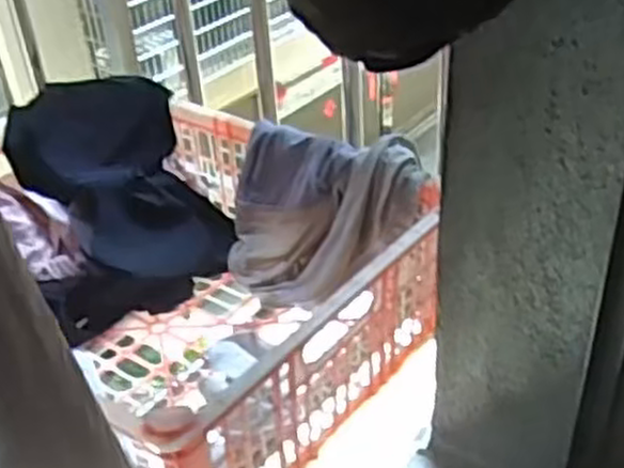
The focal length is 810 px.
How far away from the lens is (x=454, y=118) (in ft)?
1.482

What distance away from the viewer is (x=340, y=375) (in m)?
0.647

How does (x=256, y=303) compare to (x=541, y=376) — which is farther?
(x=256, y=303)

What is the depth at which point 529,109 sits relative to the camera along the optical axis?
1.367 feet

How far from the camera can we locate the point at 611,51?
0.371 m

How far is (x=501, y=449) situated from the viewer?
54.9 centimetres

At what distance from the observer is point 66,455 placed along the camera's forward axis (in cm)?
29.6

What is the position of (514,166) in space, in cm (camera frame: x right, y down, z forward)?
(11.1, -3.7, 43.9)

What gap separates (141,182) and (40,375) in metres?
0.578

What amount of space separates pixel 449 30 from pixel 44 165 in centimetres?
59.0

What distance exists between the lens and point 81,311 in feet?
2.529

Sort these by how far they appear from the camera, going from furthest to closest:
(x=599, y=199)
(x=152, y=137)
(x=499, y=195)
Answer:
(x=152, y=137), (x=499, y=195), (x=599, y=199)

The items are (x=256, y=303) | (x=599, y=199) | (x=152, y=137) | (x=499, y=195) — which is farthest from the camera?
(x=152, y=137)

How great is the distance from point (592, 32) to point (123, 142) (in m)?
0.595

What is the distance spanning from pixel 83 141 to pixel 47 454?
0.611 meters

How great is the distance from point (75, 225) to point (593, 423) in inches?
21.11

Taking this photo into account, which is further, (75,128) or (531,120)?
(75,128)

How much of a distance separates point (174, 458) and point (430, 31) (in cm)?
29.3

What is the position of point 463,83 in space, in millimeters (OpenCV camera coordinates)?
(82, -81, 437)

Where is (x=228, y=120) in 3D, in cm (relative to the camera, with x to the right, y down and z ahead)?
(-8.5, -11.6, 84.3)

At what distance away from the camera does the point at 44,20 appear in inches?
52.45

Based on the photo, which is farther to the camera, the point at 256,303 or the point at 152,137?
the point at 152,137

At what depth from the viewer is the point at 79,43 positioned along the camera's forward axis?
139.5 centimetres
